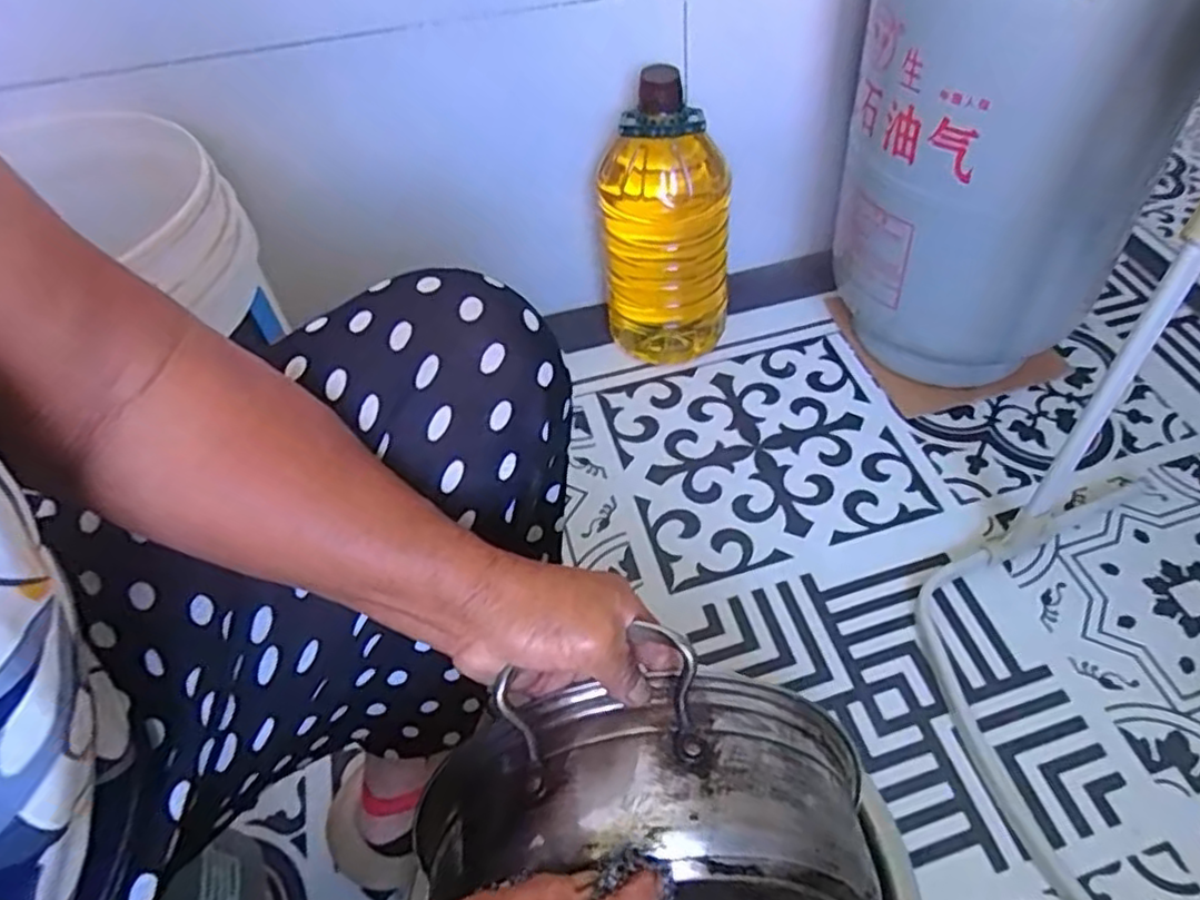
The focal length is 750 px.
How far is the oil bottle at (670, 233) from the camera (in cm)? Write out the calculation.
Endpoints: (662, 64), (662, 364)
Real size ~ 35.9 cm
Apparent size = 364 - 64 = 300 px
Depth = focal length * real size / apparent size = 750 * 35.9 / 300 = 89.8 cm
